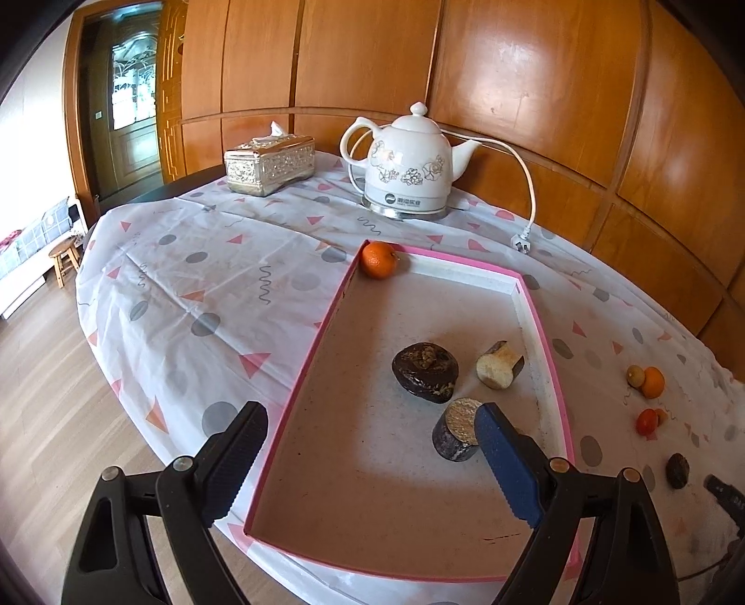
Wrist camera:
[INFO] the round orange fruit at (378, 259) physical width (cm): 4
